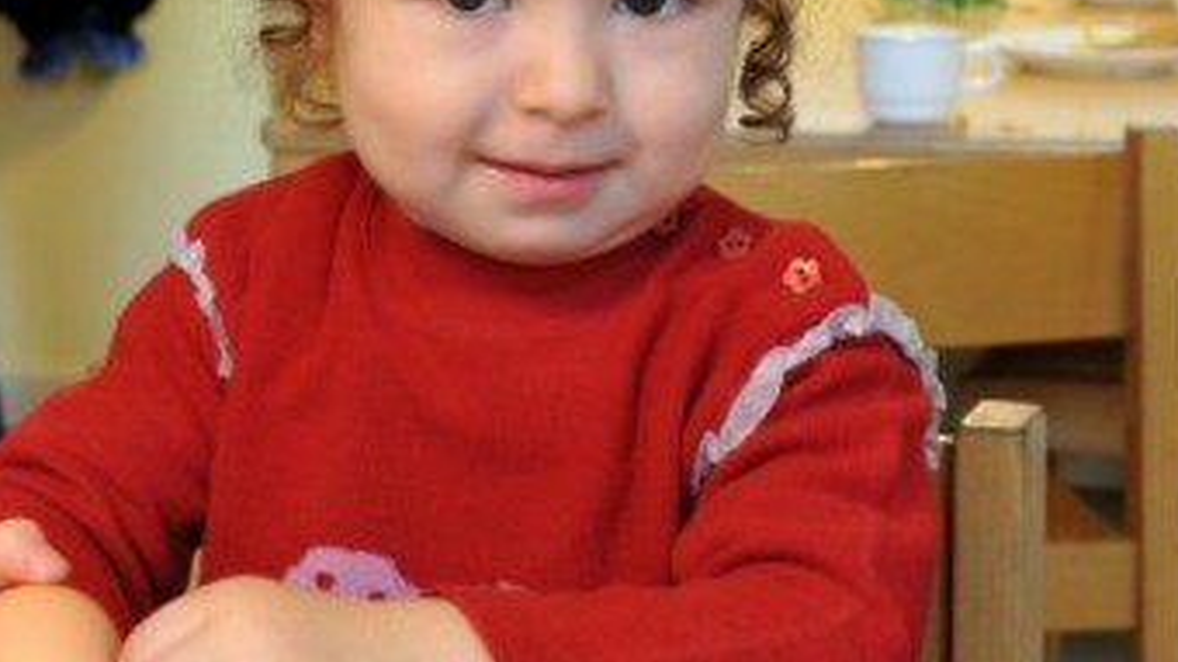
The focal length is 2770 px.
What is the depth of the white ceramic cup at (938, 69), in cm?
200.8
